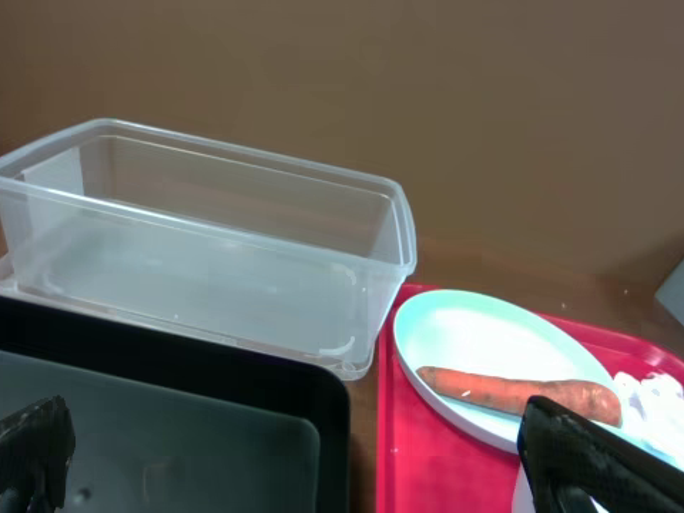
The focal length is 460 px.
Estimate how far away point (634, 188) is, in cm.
54.8
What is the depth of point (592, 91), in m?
0.507
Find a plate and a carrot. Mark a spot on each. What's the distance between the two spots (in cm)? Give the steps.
Plate: pixel (465, 332), depth ≈ 42.7 cm
Carrot: pixel (503, 394), depth ≈ 33.4 cm
Offset across the image ≈ 3.0 cm
Depth offset = 42.7 − 33.4 = 9.3 cm
Distance = √(offset across the image² + depth offset²) = √(3.0² + 9.3²) = 9.8 cm
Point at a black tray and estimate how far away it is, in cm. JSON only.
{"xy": [211, 422], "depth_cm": 29.4}
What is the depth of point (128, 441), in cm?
27.1
